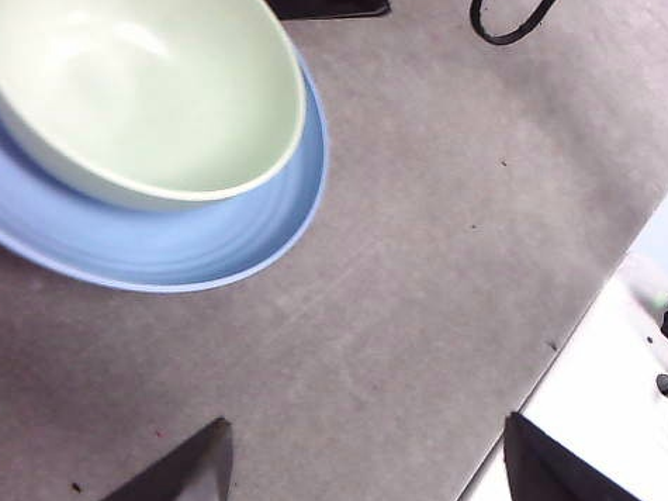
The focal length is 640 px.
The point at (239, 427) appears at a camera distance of thirteen inches.
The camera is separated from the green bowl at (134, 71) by fourteen inches.
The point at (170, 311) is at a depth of fourteen inches.
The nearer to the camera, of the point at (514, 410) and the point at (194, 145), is the point at (194, 145).
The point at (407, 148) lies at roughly nineteen inches from the camera.
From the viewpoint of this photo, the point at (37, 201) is twelve inches away.
